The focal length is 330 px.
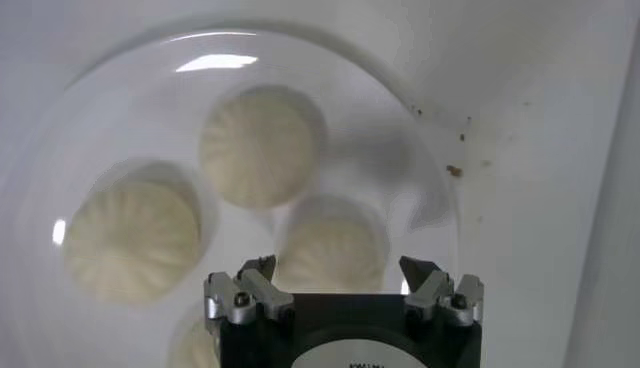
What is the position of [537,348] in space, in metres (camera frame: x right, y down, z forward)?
(0.191, 0.143, 0.294)

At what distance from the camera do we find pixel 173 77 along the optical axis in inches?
8.77

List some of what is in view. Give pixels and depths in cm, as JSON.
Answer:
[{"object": "plate", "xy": [120, 111], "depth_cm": 21.9}]

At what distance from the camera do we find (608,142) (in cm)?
30.1

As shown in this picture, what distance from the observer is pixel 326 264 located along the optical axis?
251 millimetres

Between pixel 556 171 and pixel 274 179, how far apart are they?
24.9 centimetres

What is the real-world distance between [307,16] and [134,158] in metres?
0.166

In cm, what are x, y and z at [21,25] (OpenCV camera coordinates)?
(-20.6, -11.1, 22.5)

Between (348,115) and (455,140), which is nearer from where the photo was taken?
(348,115)

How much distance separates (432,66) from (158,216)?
0.237m

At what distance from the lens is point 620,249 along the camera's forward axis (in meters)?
0.301

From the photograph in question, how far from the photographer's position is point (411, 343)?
5.15 inches

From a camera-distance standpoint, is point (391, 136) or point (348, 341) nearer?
point (348, 341)

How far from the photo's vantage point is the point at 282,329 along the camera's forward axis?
5.52 inches

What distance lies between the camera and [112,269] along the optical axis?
0.191 m

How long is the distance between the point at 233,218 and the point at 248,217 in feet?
0.036

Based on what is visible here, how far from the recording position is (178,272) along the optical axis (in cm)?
21.4

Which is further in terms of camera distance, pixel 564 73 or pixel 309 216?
pixel 564 73
